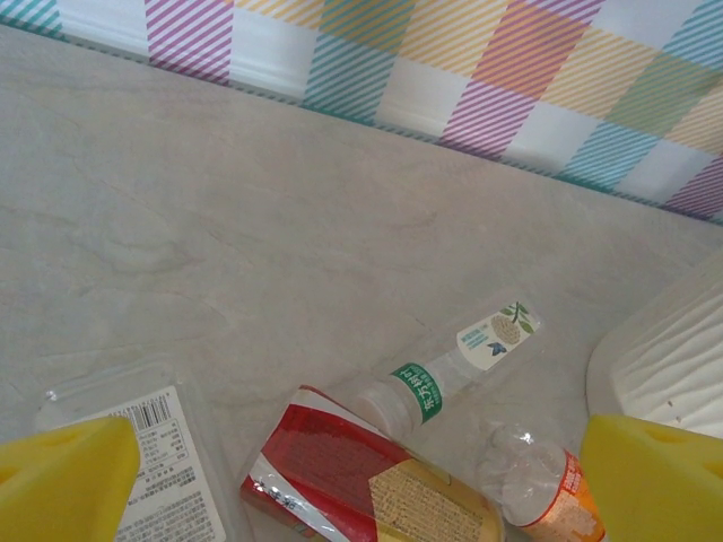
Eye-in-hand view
**Question:** Which is more close to camera, the red snack package seen at (339, 474) or the spot at pixel (433, 147)?
**Answer:** The red snack package seen at (339, 474).

**Question:** Which is more close to camera, the spot at pixel (424, 449) or the spot at pixel (190, 72)?
**Answer:** The spot at pixel (424, 449).

**Question:** Which is more close to camera, the spot at pixel (60, 392) or the spot at pixel (600, 508)?
**Answer:** The spot at pixel (600, 508).

**Question:** Which is more close to camera, the spot at pixel (221, 297) or the spot at pixel (61, 398)?
**Answer:** The spot at pixel (61, 398).

**Question:** distance from the spot at pixel (190, 72) to the red snack package seen at (339, 474)? In meters, please.
**Answer:** 0.465 m.

